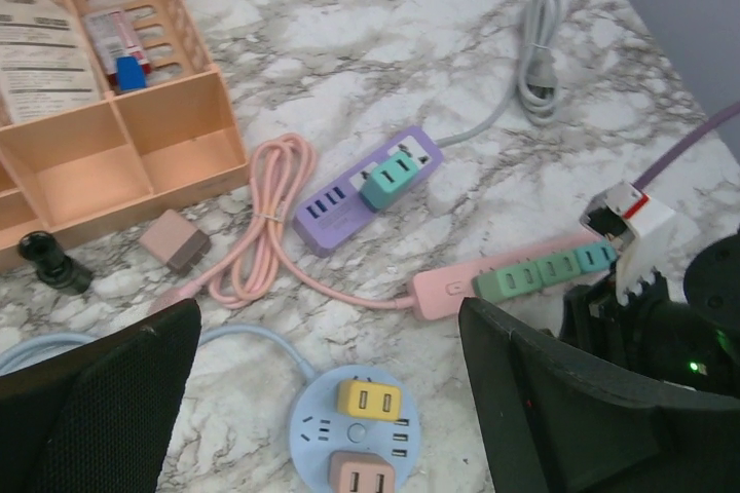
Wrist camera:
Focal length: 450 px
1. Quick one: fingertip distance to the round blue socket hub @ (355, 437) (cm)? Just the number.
24.2
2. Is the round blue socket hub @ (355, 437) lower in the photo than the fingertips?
yes
